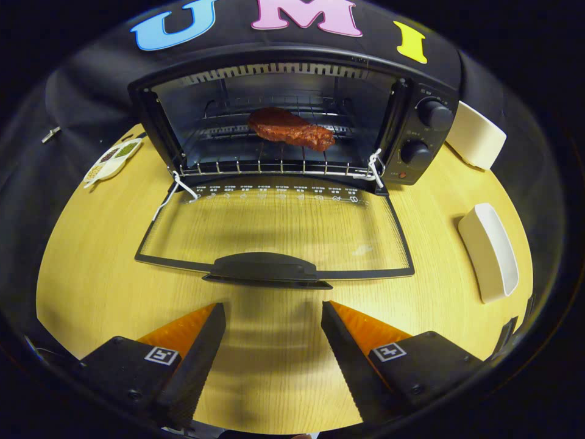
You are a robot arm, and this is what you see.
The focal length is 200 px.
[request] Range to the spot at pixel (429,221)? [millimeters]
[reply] approximately 232 millimeters
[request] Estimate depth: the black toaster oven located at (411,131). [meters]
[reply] approximately 0.16 meters
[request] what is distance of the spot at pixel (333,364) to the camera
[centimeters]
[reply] approximately 13 centimeters
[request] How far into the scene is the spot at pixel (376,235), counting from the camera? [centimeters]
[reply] approximately 20 centimeters
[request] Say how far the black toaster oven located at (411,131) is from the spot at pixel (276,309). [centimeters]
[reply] approximately 24 centimeters
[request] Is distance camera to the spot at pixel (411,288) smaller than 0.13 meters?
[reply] no
